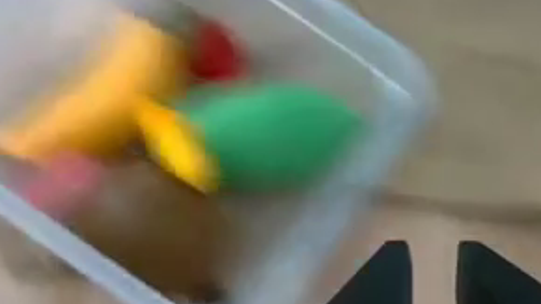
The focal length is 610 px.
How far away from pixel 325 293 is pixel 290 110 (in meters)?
0.090

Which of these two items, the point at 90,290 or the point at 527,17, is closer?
the point at 90,290

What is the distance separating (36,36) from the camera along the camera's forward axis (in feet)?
1.117

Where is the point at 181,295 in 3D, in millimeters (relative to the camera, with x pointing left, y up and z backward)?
(34, -58, -252)

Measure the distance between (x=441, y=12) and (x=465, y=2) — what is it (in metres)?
0.025

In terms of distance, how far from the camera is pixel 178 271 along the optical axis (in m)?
0.252

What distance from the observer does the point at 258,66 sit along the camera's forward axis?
0.332 m

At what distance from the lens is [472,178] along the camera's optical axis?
33.8 centimetres

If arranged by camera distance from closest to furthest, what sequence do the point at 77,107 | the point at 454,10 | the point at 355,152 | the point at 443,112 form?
the point at 77,107, the point at 355,152, the point at 443,112, the point at 454,10

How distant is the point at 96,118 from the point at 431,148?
0.180 meters

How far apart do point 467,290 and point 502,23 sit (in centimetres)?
36.9

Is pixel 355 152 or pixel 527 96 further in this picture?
pixel 527 96

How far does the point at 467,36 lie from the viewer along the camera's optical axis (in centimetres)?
39.9

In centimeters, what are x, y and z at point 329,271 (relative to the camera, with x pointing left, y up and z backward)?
(-3.0, -5.9, -30.0)

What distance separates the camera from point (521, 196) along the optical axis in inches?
13.09

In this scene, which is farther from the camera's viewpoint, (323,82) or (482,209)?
(482,209)

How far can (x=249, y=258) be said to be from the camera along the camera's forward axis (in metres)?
0.297

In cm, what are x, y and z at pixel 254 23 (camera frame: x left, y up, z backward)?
(0.7, 6.6, -32.1)

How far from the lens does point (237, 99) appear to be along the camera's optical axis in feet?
0.934

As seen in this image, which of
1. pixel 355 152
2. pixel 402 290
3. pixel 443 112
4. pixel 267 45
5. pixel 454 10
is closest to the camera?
pixel 402 290

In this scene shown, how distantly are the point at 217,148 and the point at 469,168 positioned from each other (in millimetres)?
153

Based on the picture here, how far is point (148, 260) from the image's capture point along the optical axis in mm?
249

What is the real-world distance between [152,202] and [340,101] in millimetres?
103
